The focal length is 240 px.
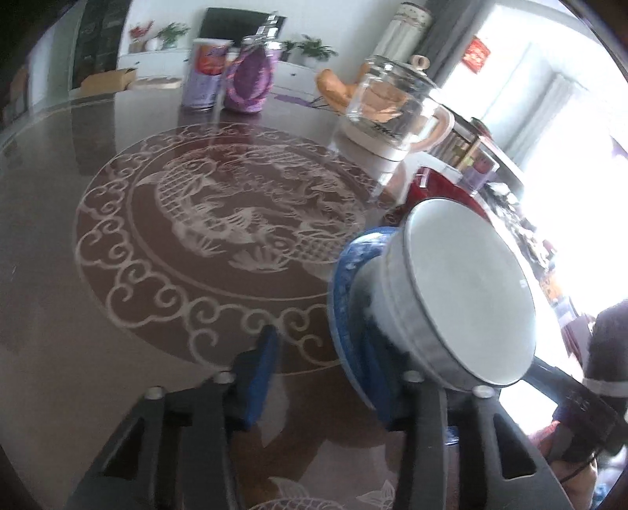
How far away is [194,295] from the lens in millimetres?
137

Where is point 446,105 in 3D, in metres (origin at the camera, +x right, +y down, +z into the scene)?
(1.325, -1.693, 1.802)

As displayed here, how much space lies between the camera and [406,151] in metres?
0.425

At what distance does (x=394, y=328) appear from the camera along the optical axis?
99 mm

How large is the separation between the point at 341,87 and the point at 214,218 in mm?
1974

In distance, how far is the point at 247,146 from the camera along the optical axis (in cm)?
26.3

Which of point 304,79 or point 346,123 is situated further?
point 304,79

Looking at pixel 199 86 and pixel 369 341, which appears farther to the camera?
pixel 199 86

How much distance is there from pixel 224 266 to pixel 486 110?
3.196m

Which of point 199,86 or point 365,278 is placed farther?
point 199,86

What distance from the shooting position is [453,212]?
12.8cm

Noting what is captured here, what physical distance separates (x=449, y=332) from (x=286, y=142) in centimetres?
31.2

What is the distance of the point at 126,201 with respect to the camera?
6.00 inches

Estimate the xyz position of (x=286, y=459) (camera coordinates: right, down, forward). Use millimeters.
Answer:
(-17, 103, 100)

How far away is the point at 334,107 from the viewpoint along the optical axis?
148.3cm

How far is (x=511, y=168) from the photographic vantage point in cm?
165.1

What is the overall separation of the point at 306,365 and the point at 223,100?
1.297ft

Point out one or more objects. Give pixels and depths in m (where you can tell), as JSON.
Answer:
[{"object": "blue plate", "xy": [345, 275], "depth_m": 0.130}, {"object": "dark round table", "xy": [59, 243]}]
